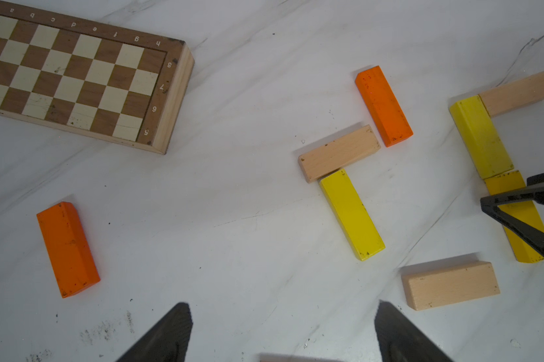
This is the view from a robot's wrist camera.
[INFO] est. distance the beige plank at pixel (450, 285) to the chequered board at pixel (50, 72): 47.2 centimeters
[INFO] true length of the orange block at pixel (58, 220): 8.8 centimeters
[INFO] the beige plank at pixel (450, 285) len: 9.1 centimeters
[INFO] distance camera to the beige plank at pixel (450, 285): 22.0 centimeters
